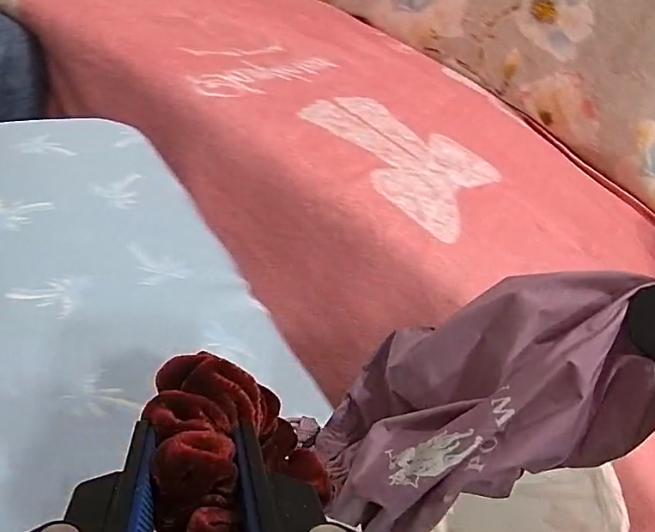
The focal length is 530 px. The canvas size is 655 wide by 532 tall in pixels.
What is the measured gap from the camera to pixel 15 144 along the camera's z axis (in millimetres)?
406

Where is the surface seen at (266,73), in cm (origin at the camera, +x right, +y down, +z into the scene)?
(-6.7, -23.9, 62.4)

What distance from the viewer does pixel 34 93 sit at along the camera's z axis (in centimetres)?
65.9

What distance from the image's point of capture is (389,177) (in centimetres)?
54.0

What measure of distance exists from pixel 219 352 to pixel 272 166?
0.23m

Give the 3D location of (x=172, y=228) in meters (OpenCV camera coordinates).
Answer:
(-0.125, -0.031, 0.416)

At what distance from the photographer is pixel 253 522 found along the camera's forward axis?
0.271ft

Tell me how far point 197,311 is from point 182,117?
0.26 m

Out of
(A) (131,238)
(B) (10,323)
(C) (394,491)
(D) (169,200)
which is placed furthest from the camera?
(D) (169,200)

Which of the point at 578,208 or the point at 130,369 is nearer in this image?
the point at 130,369

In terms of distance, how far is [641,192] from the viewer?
938 mm

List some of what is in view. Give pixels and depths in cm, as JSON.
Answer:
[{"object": "dark red scrunchie", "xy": [205, 429], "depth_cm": 11.2}]

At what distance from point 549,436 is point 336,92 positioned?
58.9cm

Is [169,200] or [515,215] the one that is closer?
[169,200]

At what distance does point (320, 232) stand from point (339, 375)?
0.500ft

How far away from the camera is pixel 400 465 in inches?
5.64

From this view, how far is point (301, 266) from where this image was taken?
533 millimetres

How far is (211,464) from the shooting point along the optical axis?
0.328ft
